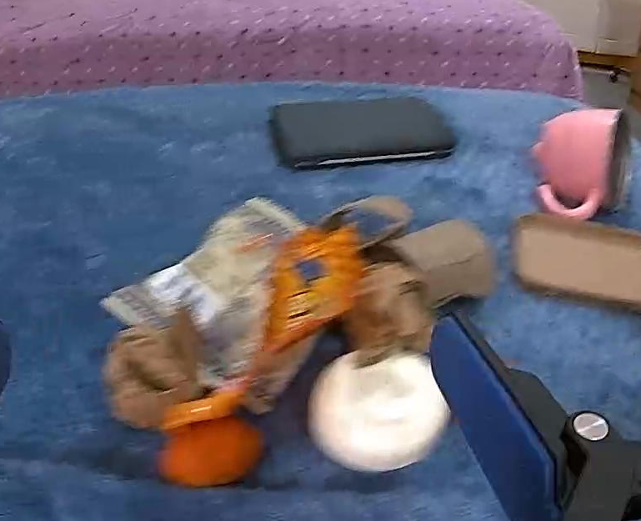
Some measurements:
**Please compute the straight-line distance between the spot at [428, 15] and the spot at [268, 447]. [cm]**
101.0

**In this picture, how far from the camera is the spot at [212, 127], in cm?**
42.7

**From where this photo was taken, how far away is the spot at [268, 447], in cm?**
21.6

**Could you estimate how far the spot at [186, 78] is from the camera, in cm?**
97.0

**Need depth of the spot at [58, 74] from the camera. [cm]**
91.5

